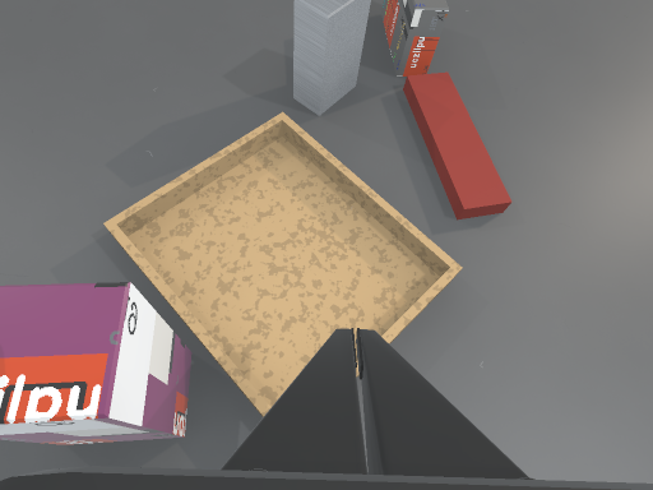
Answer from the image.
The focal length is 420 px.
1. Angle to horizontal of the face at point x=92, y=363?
0°.
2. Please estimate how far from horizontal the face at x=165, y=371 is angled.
90°.
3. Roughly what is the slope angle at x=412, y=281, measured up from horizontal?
0°.
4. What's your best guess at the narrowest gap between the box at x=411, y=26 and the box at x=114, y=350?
20 cm.
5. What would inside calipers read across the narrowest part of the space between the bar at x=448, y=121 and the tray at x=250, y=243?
3 cm.
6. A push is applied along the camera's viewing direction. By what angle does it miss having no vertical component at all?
62°.
